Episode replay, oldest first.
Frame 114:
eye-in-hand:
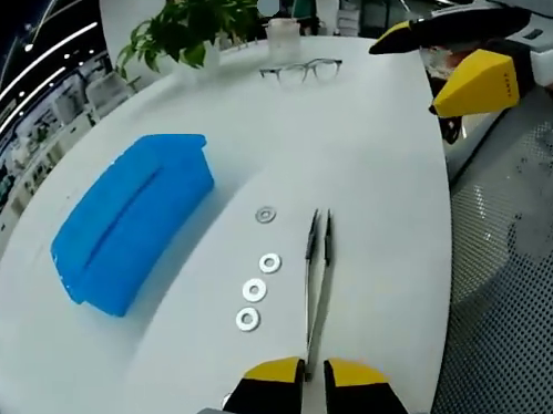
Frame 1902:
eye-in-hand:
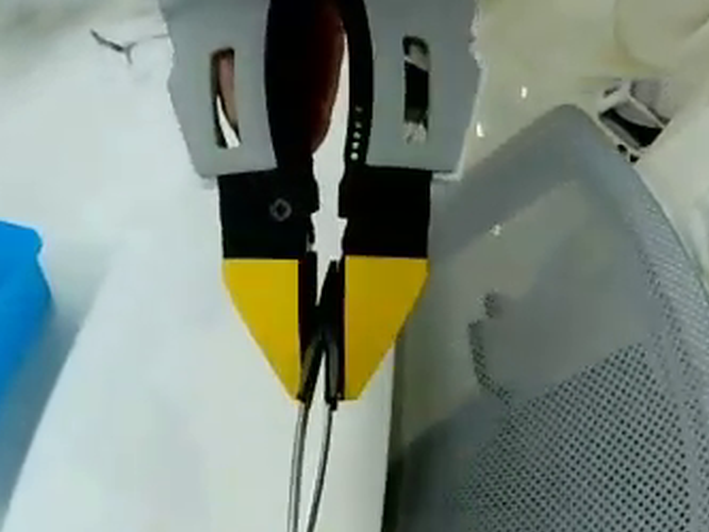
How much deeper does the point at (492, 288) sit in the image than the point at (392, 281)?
by 18.5 cm
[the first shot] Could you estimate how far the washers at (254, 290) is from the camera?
Its depth is about 14.5 cm.
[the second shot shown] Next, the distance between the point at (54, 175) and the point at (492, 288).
My estimate is 33.5 cm.
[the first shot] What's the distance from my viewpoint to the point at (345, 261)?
I'd say 14.7 cm.
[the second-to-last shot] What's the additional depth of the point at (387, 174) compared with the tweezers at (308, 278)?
The point at (387, 174) is farther by 5.5 cm.
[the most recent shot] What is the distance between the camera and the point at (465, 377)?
28.1 cm, roughly.
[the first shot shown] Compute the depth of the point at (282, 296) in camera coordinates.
Roughly 13.9 cm.
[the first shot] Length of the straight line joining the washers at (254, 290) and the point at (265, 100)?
My estimate is 32.2 cm.
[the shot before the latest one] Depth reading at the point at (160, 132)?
37.0 cm.
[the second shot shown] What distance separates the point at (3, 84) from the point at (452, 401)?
Around 53.9 cm.
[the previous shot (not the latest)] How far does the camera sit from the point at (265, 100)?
That's 36.5 cm.
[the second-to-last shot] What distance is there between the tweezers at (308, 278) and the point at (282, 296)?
I get 2.1 cm.
